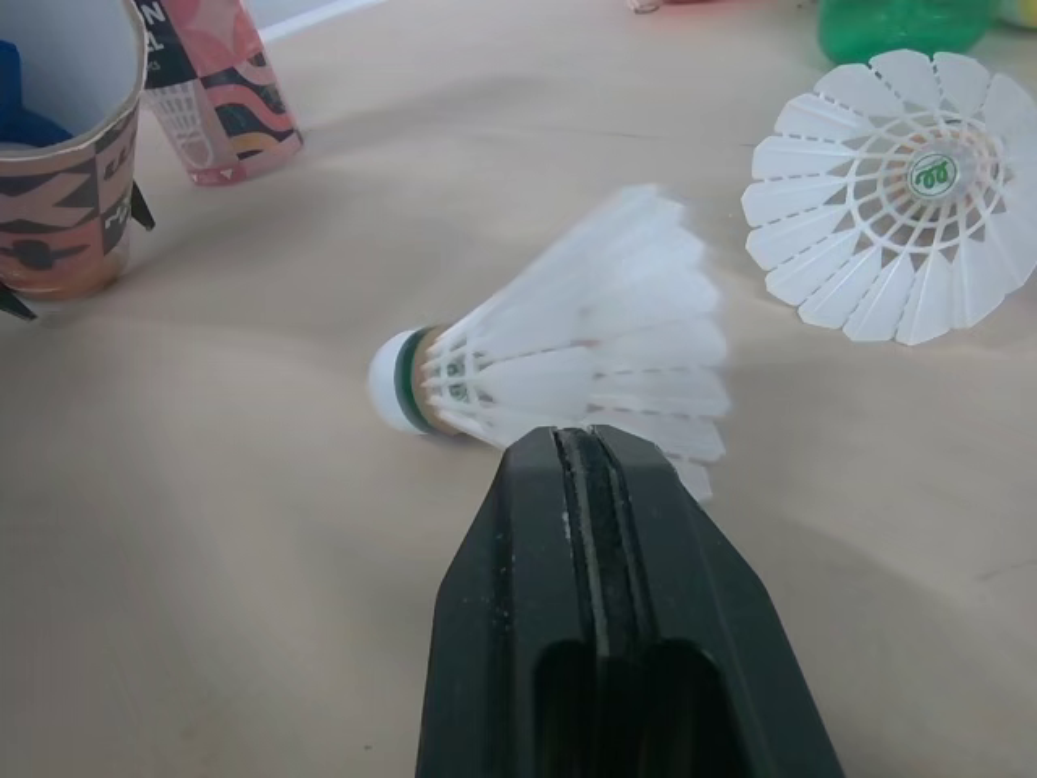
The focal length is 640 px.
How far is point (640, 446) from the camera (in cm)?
8.5
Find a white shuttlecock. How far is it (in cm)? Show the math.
Position in the image: (891, 203)
Opposite edges: (889, 54), (889, 339)
Apparent size = 339 - 54 = 285 px
Real size ≈ 6.7 cm
Depth = focal length * real size / apparent size = 640 * 6.7 / 285 = 15.0 cm
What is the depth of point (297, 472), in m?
0.14
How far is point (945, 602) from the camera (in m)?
0.10
